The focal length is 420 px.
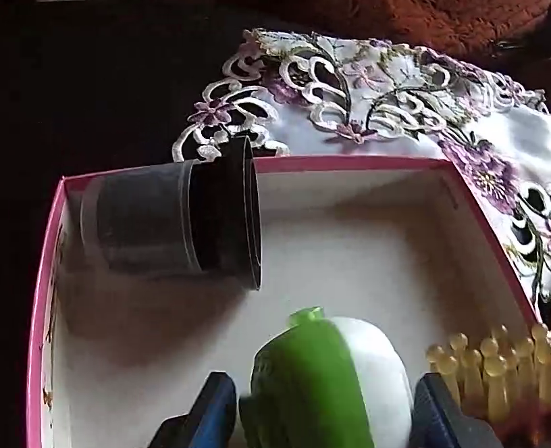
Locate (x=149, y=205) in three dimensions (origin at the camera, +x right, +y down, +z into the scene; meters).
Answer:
(-0.045, -0.007, 0.143)

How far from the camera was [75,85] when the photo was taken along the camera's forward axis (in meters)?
0.26

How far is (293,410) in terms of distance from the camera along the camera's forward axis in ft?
0.27

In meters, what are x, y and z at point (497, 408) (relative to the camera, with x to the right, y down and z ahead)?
(0.063, 0.052, 0.099)

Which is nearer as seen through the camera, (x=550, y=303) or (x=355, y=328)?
(x=355, y=328)

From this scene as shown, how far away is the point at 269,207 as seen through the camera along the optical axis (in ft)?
0.63

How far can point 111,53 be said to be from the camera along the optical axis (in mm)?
285

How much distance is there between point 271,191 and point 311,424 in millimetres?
125

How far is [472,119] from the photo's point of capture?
0.28m

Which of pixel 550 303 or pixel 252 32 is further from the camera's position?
pixel 252 32

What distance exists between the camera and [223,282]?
0.17 meters

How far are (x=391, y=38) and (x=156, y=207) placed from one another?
41.9cm

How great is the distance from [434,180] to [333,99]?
0.10 metres

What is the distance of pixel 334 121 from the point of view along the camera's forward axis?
0.826 feet

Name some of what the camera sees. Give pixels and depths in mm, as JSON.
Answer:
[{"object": "black cup", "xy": [185, 224], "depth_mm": 141}, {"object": "pink-walled box", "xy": [46, 311], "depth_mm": 134}]

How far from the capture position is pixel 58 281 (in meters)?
0.15

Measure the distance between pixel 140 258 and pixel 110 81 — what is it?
0.17 meters

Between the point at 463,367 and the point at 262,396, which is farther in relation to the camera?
the point at 463,367
